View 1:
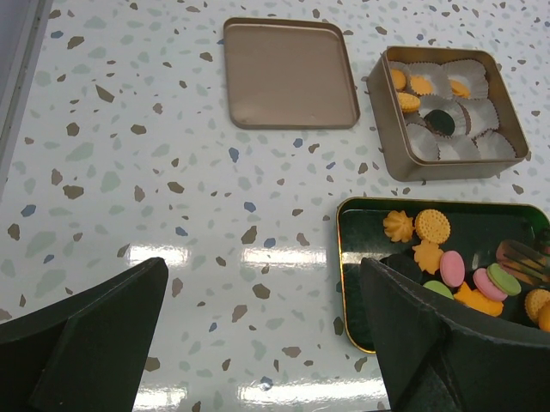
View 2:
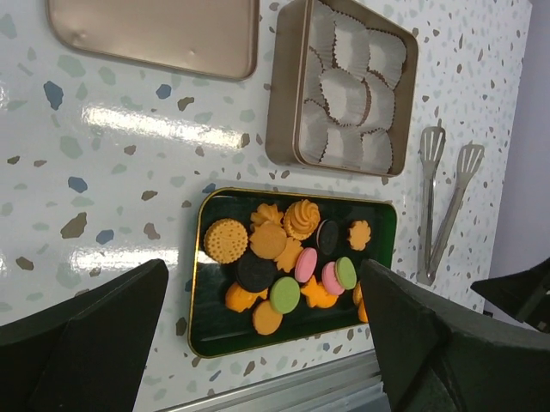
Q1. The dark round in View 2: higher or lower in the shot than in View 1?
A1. Lower

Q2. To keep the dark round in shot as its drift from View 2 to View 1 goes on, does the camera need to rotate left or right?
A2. Right

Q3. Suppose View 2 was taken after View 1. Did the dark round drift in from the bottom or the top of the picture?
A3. The top

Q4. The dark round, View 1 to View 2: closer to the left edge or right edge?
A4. Left edge

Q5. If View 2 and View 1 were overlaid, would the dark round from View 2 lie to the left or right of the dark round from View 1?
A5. Left

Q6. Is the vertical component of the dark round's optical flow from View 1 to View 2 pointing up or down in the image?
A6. Down

